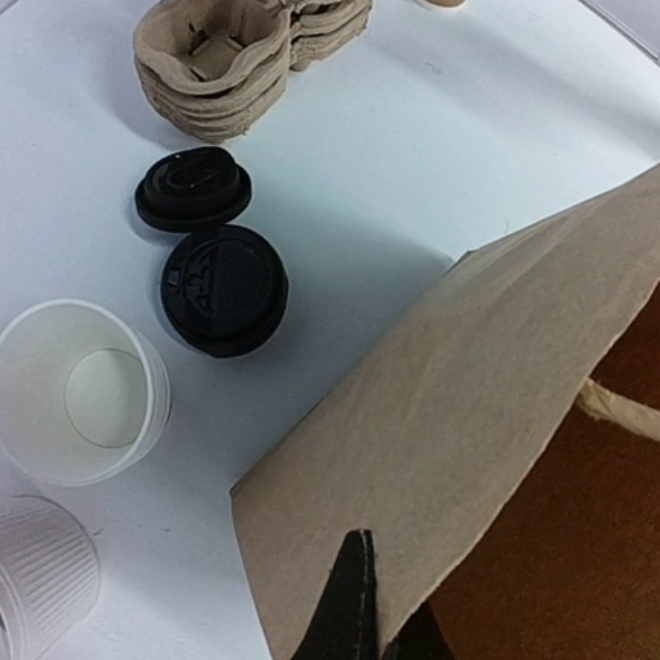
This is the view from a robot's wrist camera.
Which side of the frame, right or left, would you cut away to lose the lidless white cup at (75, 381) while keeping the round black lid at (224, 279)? left
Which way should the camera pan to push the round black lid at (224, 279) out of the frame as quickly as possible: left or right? right
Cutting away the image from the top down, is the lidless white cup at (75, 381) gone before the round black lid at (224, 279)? no
